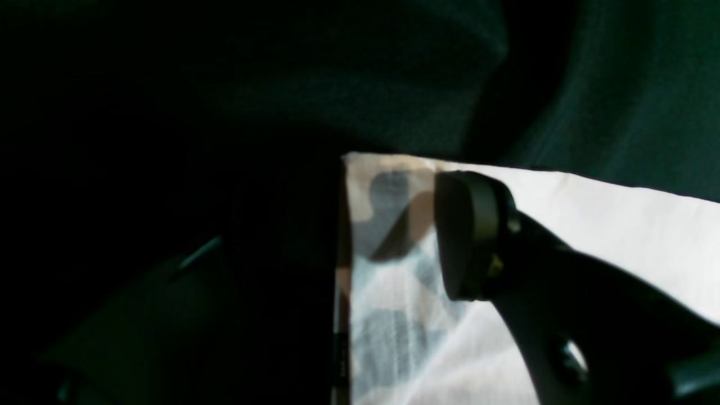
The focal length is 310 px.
### Give the depth of point <635, 133> relative to the camera. Use centimeters. Digits only.
12.0

### Give the depth of point <601, 194> relative to the camera. Use centimeters. Digits only.
12.7

### Give the depth of point <674, 88> relative to the camera. Use centimeters. Digits only.
11.6

### Give the depth of point <690, 108> relative to the camera. Use centimeters. Digits only.
11.9

### Give the depth of point <467, 331> relative to the camera. Use centimeters. Digits only.
13.6

